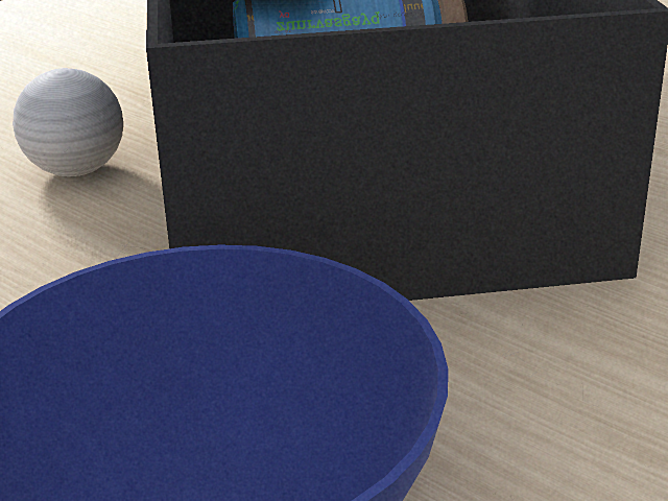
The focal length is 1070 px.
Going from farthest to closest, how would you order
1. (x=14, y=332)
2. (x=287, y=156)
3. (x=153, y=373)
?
(x=287, y=156), (x=153, y=373), (x=14, y=332)

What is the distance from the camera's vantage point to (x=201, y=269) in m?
0.39

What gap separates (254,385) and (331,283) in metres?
0.05

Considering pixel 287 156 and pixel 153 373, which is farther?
pixel 287 156

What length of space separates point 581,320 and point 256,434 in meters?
0.15

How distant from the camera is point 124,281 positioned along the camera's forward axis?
38.0cm

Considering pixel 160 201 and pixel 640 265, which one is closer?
pixel 640 265

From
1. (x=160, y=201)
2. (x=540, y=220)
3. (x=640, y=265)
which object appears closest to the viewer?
(x=540, y=220)

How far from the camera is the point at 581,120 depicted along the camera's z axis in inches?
16.90

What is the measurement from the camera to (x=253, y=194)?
1.393 ft

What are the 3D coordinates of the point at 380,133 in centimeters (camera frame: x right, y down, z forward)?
(1.8, -4.6, 41.9)

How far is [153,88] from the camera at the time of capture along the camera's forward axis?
397 mm

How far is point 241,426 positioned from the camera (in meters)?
0.38

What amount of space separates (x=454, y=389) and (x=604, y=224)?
0.11 metres

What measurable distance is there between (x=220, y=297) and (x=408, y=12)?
27.4 centimetres

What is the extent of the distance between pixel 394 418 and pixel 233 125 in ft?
0.44

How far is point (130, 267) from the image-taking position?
380mm

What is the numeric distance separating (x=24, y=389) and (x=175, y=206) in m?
0.10

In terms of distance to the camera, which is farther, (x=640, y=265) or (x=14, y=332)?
(x=640, y=265)

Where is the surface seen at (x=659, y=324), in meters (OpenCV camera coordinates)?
(0.133, 0.030, 0.440)

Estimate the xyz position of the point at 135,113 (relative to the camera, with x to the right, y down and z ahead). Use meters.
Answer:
(-0.120, -0.083, 0.649)

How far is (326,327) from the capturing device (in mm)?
378

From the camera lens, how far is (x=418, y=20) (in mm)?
602
